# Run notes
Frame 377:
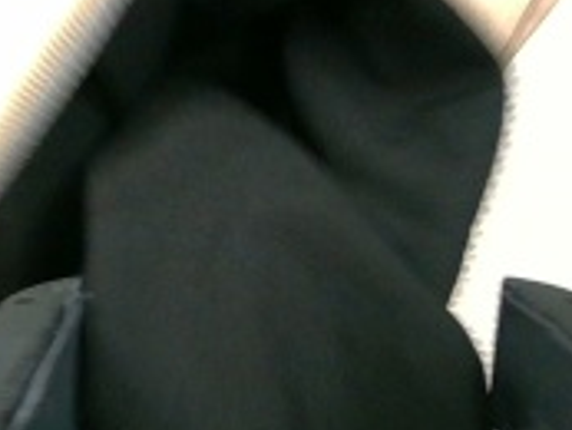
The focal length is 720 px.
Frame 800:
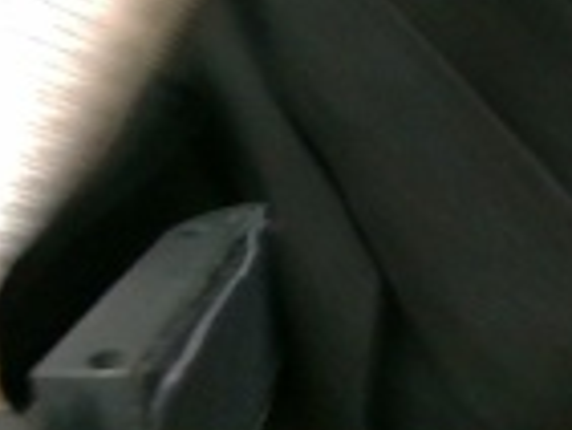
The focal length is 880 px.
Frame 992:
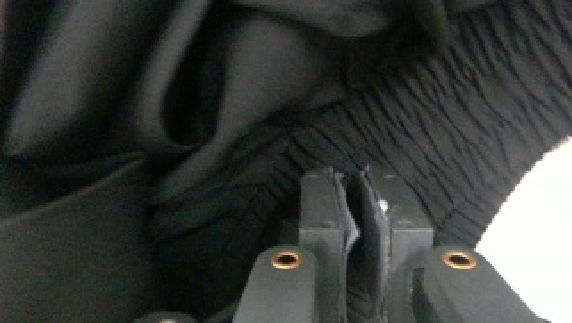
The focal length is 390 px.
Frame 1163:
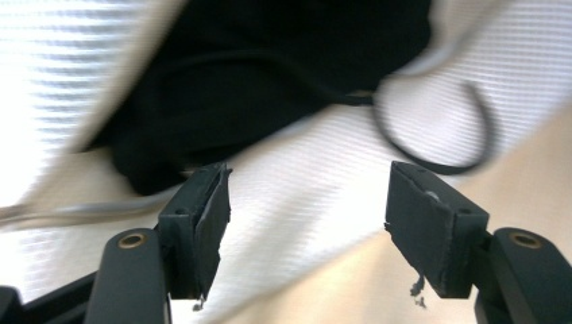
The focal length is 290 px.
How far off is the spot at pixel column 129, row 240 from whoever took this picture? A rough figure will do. About 6 centimetres.
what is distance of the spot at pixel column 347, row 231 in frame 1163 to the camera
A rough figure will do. About 16 centimetres.
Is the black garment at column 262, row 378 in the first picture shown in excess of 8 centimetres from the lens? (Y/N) Y.
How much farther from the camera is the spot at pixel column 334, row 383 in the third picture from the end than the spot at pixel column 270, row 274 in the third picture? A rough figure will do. 3 centimetres.
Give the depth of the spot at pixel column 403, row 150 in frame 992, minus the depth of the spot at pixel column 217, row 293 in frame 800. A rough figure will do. 3 centimetres.
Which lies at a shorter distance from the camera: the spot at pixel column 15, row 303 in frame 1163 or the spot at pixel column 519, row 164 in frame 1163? The spot at pixel column 15, row 303 in frame 1163.
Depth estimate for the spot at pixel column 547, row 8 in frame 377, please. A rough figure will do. About 27 centimetres.
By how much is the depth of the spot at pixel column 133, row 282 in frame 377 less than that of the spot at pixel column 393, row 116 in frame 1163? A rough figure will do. 7 centimetres.
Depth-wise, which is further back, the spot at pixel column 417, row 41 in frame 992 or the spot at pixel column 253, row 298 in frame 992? The spot at pixel column 417, row 41 in frame 992.
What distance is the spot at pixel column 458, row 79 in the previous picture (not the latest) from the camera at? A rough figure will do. About 11 centimetres.
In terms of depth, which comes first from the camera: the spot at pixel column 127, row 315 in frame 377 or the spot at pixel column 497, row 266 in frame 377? The spot at pixel column 127, row 315 in frame 377.
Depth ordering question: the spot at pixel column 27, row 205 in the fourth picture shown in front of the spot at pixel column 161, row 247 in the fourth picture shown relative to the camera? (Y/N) N.
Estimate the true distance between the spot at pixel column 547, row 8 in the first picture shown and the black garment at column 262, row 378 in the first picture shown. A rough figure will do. About 22 centimetres.
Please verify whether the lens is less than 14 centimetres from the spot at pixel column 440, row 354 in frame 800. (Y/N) Y.
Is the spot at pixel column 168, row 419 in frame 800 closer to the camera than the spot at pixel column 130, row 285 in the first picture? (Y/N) Y.
